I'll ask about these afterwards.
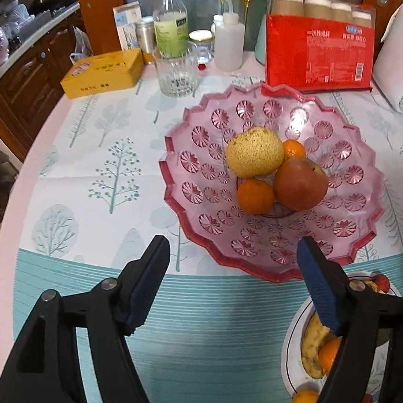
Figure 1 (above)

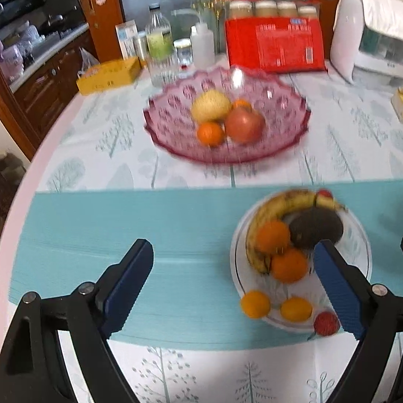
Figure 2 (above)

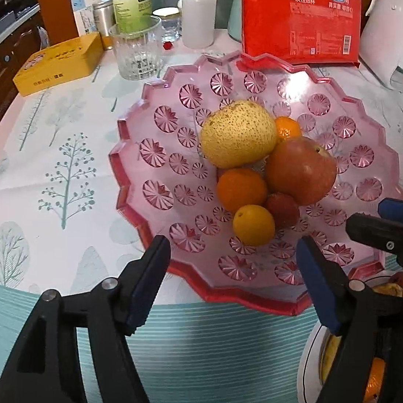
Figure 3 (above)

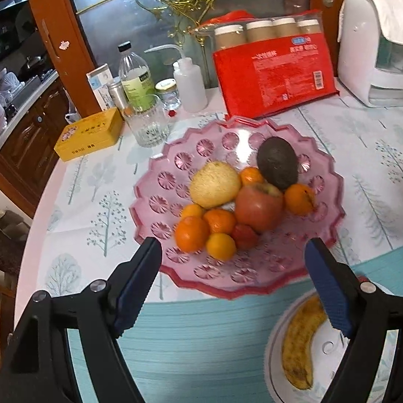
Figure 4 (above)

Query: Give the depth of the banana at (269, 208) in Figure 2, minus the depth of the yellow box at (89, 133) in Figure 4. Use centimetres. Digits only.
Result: -16.1
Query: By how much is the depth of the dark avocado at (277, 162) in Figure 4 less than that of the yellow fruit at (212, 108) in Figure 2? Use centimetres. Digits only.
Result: 7.1
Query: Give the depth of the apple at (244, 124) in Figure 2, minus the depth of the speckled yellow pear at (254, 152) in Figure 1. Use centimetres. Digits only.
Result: 9.1
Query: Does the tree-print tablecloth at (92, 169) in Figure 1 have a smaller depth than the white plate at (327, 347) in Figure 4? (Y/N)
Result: N.
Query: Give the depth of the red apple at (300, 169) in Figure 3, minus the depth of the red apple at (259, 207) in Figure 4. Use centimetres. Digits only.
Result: -8.4
